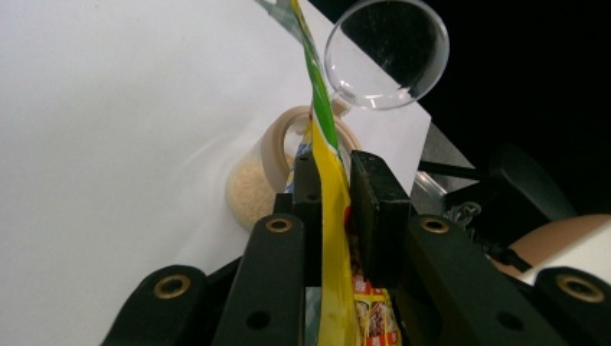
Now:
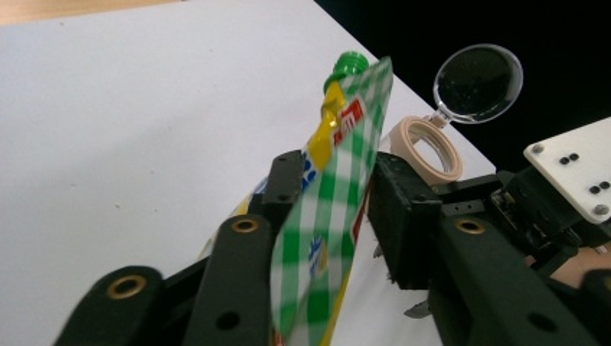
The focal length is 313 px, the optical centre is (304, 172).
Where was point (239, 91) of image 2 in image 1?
[37, 74]
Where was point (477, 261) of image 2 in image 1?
on the gripper
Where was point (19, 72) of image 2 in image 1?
out of view
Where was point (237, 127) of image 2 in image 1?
[31, 143]
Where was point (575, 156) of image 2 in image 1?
hidden
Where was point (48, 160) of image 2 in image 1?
out of view
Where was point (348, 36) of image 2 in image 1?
out of view
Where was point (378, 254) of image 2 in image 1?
hidden
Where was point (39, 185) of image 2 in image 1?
out of view
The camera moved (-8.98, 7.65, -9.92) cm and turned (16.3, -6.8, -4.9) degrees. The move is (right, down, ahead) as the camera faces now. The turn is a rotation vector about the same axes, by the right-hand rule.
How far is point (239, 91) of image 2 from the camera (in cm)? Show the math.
Match in image 1: (37, 74)
Lens distortion: small
With the camera's turn undone = (37, 74) rotated by (-16.3, 6.8, 4.9) degrees = (111, 152)
Parallax in x = 111 − 239 = -128 px
Pixels from centre = 111 − 304 = -193 px
Depth = (focal length × move right − pixels from centre × move ahead) / parallax = (313 × (-8.98) − (-193) × (-9.92)) / (-128) = (-2810.74 − 1914.56) / (-128) = -4725.3 / (-128) = 36.9 cm
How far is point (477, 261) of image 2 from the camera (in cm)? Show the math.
Match in image 1: it moves with the camera, so can't triangulate
Depth ≈ 6.0 cm
